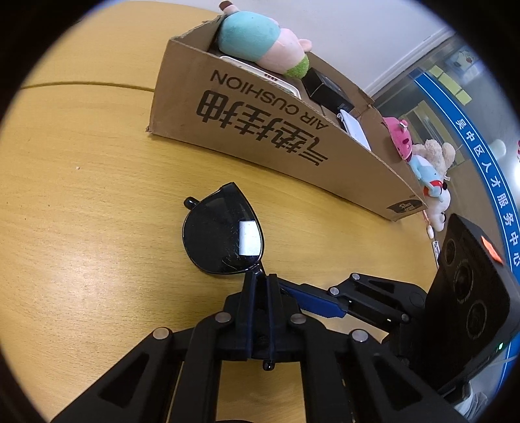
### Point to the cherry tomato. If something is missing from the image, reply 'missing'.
missing

